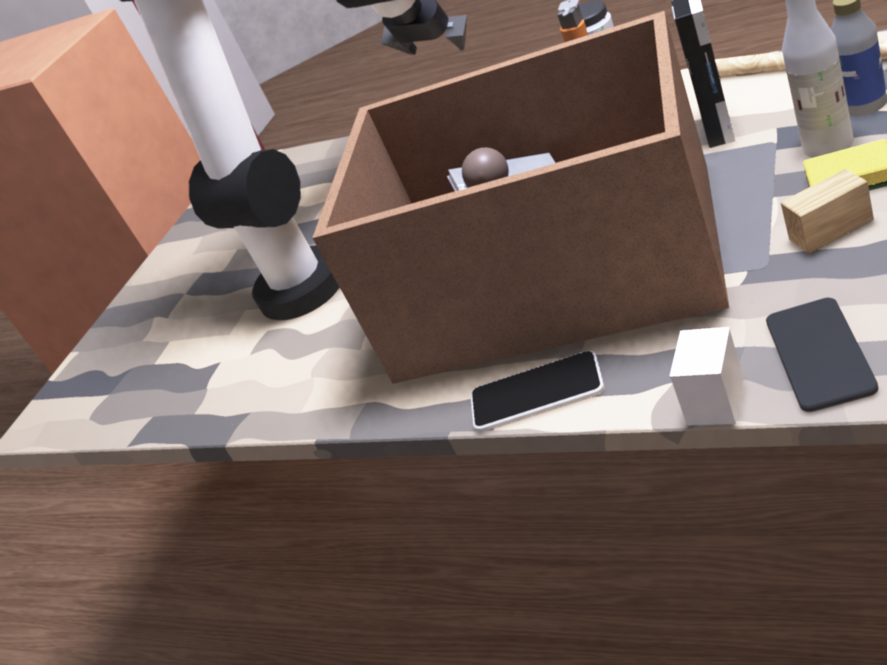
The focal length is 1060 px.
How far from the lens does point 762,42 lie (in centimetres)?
291.8

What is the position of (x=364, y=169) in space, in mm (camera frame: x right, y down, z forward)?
(-97, -200, 1303)

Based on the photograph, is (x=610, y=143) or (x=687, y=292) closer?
(x=687, y=292)

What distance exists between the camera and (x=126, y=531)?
7.571 feet

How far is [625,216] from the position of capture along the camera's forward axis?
1.084 meters

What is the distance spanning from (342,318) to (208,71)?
36.0cm

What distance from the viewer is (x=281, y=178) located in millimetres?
1399

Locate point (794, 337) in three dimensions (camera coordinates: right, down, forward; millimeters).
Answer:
(351, 5, 1059)

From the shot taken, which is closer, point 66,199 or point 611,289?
point 611,289

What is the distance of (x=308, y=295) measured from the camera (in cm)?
145.0

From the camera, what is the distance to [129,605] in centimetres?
211.8

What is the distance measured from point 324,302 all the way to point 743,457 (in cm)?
80.2

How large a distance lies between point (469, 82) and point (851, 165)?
0.464m

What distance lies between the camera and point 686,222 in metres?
1.081

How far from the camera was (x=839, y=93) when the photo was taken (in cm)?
124.2

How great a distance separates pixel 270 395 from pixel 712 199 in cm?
60.5

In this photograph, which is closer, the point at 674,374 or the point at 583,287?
the point at 674,374
